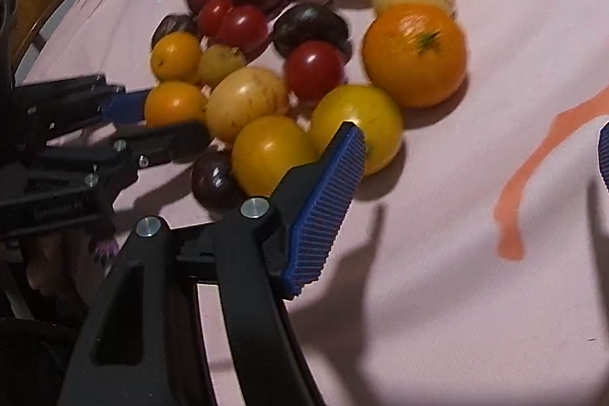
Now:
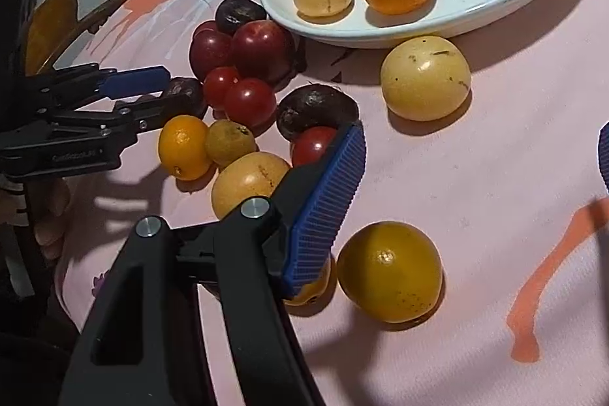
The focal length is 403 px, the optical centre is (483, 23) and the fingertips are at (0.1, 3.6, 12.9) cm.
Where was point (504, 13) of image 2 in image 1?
out of view
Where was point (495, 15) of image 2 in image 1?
out of view
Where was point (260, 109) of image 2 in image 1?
[254, 36]
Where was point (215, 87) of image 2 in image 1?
[210, 17]
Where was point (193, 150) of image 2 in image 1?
[186, 62]
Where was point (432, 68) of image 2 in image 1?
out of view
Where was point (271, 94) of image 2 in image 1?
[265, 21]
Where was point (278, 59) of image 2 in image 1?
out of view
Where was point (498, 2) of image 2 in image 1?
out of view
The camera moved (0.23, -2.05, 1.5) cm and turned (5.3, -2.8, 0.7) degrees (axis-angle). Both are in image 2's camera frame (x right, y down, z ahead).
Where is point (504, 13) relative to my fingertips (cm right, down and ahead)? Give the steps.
Same point in image 1: out of view, so can't triangulate
Depth ≈ 20.9 cm
Right of the camera = (x - centre x) * depth / focal length = (504 - 483) * 20.9 / 403 = 1.1 cm
Down from the camera = (y - centre y) * depth / focal length = (13 - 23) * 20.9 / 403 = -0.5 cm
From the fingertips = (right, down, depth) - fingertips = (1.1, -0.5, 20.9) - (0.1, 3.6, 12.9) = (1.0, -4.1, 8.0) cm
Between the fingers? no
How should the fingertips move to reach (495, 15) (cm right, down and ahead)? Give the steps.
Same point in image 1: out of view, so can't triangulate
Depth ≈ 20.8 cm
Right of the camera = (x - centre x) * depth / focal length = (495 - 483) * 20.8 / 403 = 0.6 cm
Down from the camera = (y - centre y) * depth / focal length = (15 - 23) * 20.8 / 403 = -0.4 cm
From the fingertips = (right, down, depth) - fingertips = (0.6, -0.4, 20.8) - (0.1, 3.6, 12.9) = (0.5, -4.0, 7.9) cm
Between the fingers? no
